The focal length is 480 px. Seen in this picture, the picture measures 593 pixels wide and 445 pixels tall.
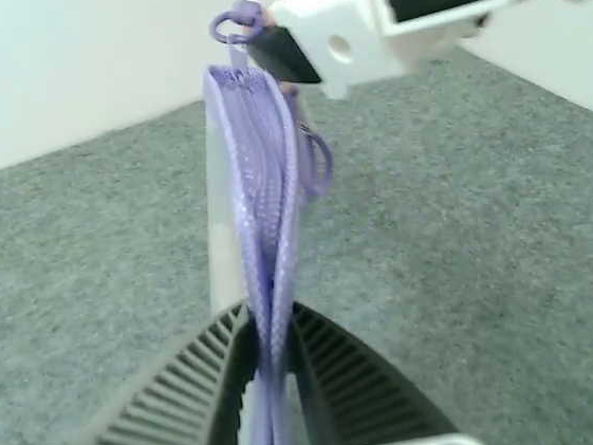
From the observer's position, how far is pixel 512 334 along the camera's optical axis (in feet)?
1.158

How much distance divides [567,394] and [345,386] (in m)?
0.295

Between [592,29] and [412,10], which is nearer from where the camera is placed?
[412,10]

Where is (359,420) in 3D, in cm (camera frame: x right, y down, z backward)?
(1.2, 3.6, -8.6)

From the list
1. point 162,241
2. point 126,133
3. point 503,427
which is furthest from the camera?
point 126,133

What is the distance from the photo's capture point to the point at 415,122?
553 millimetres

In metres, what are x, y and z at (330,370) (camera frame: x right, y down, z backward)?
(0.007, 0.032, -0.102)

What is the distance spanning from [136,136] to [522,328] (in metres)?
0.403

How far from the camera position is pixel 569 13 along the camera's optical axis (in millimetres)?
566

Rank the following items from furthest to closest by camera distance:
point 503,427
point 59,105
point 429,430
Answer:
point 59,105, point 503,427, point 429,430

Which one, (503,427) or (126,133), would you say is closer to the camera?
(503,427)

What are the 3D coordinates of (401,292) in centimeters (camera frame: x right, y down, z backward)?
(8.3, 5.5, -37.6)

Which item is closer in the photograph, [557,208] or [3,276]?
[3,276]

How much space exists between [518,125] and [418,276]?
28.2cm

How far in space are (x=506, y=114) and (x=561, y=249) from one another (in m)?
0.220

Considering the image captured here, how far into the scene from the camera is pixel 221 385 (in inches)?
3.70

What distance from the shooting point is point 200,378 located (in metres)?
0.095

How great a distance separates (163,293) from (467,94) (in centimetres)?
45.1

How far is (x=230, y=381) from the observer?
0.098 m

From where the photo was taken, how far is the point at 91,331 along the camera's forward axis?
0.336 metres

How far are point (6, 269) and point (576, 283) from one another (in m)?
0.454

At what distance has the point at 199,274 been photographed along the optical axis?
37.6 cm

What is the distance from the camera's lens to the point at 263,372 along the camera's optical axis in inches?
4.90
